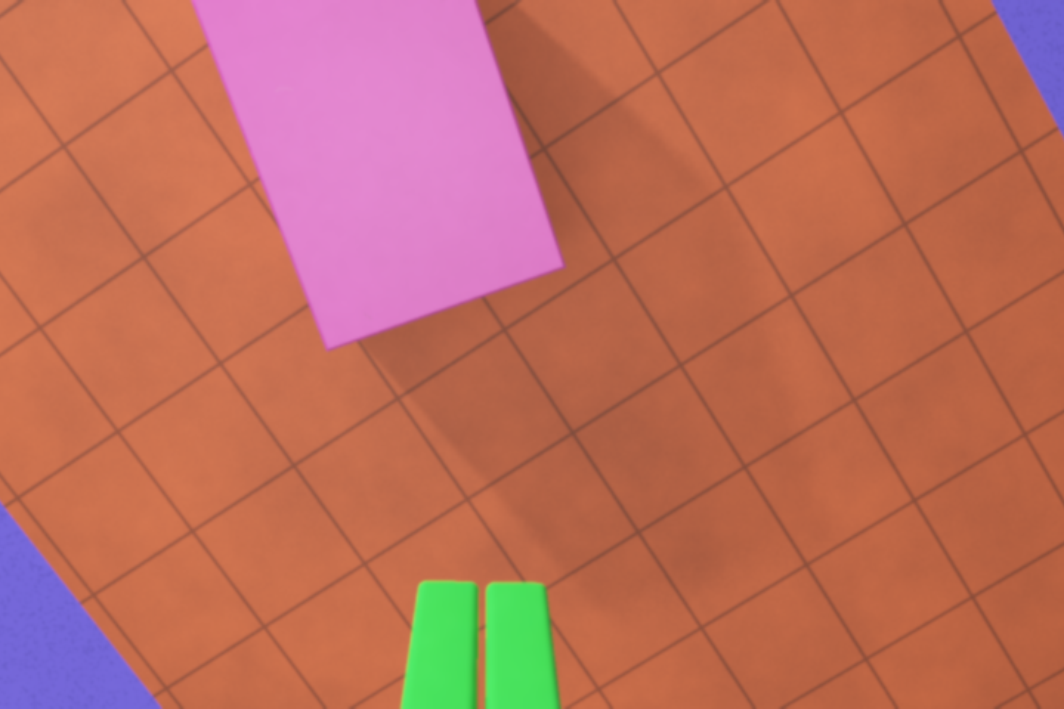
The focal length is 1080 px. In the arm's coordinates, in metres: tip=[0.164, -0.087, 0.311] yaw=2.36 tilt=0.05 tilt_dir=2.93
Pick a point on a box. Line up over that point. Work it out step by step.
Box: pixel (383, 154)
Where the gripper would land: (458, 314)
Error right in the image ≈ -0.022 m
Error up in the image ≈ 0.054 m
Image right, in the arm's axes = (cos(yaw), sin(yaw)) = (cos(2.36), sin(2.36)) = (-0.710, 0.704)
Image up, in the arm's axes = (-sin(yaw), cos(yaw)) = (-0.704, -0.710)
Move = error right · image right + error up · image up = -0.022 · (-0.710, 0.704) + 0.054 · (-0.704, -0.710) = (-0.022, -0.054) m
Goal = tip + move = (0.164, -0.087) + (-0.022, -0.054) = (0.142, -0.141) m
Length of the move = √((-0.022)² + (-0.054)²) = 0.058 m
Lined up already (within 0.02 m)? 0.058 ≥ 0.02, so no
